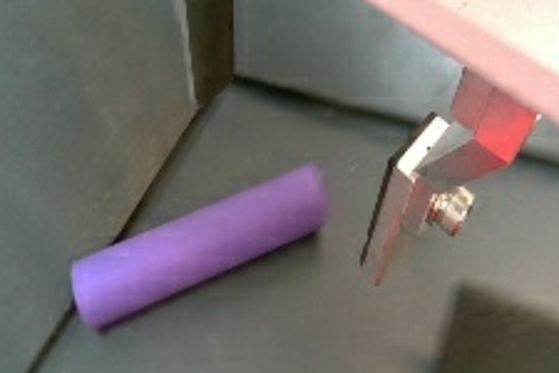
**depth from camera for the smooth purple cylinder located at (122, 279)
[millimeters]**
About 220mm.

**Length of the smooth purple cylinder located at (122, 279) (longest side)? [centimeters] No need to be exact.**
About 15cm.

